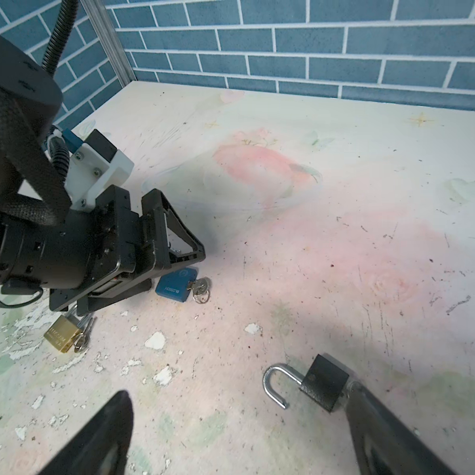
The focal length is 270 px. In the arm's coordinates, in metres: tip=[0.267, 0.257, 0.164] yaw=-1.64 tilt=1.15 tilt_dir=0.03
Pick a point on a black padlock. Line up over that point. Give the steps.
Black padlock: at (322, 382)
Going straight down, the gripper lands at: (273, 442)
Error right in the image ≈ 0.044 m
Error up in the image ≈ 0.036 m
Image right, in the arm's axes = (cos(yaw), sin(yaw)) = (cos(-1.64), sin(-1.64)) = (-0.069, -0.998)
Image up, in the arm's axes = (-sin(yaw), cos(yaw)) = (0.998, -0.069)
Move = error right × image right + error up × image up = 0.044 × (-0.069, -0.998) + 0.036 × (0.998, -0.069) = (0.033, -0.046) m
New position = tip + move = (0.267, 0.257) + (0.033, -0.046) = (0.300, 0.211) m
Length of the move = √(0.033² + (-0.046)²) = 0.057 m
Already lined up (within 0.02 m)? 0.057 ≥ 0.02, so no
